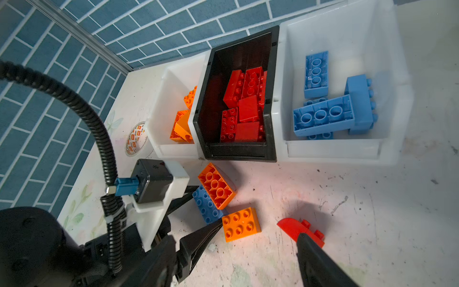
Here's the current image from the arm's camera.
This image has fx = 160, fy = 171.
Relative to where the hand is now, is the white bin at pixel column 352, row 29 left or right?
Answer: right
lateral offset of the blue brick at pixel column 254, row 15 from the gripper fingers, in cm?
Answer: 4.6 to the right
Up or down in my own frame, to aim at the blue lego at pixel column 316, row 68?
Answer: up
Gripper needs to go left or right to reach the orange brick at pixel column 241, row 225?
Answer: right
What's the approach-axis offset to the blue lego at pixel column 316, row 68 from the fingertips, in cm? Digits only.
Answer: 20.9
